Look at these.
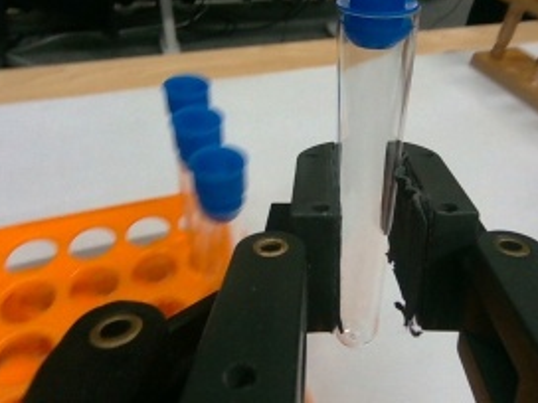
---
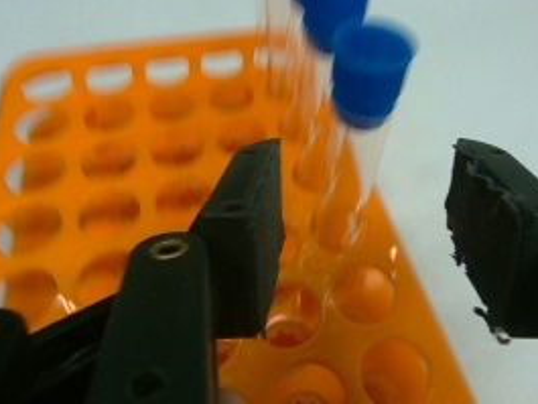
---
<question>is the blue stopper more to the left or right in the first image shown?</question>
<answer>left</answer>
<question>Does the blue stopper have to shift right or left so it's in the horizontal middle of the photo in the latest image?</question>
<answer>left</answer>
